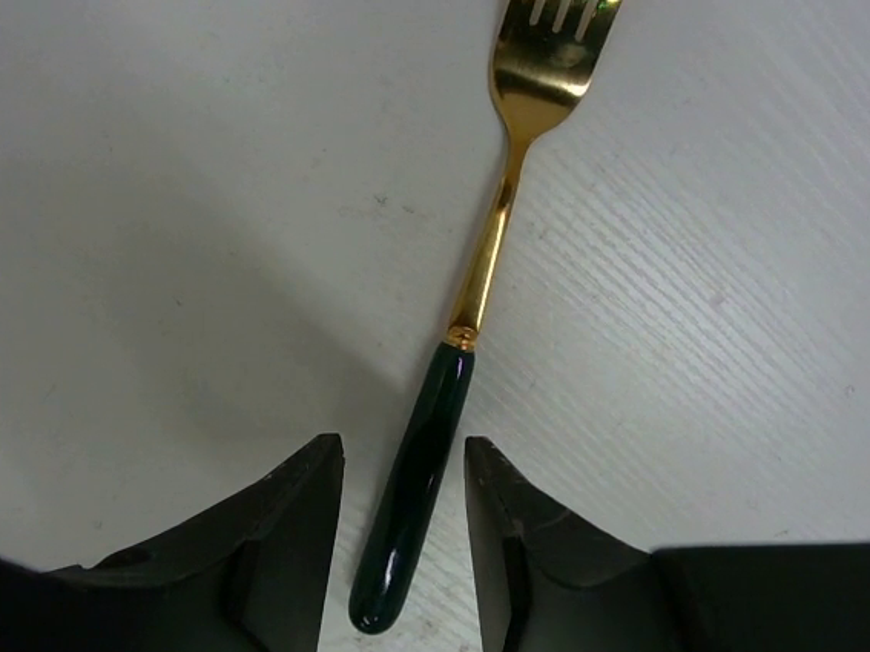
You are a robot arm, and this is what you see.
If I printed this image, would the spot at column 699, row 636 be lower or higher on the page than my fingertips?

lower

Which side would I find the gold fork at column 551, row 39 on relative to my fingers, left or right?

right

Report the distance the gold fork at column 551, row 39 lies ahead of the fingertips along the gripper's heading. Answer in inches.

2.5

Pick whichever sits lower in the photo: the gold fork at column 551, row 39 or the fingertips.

the fingertips

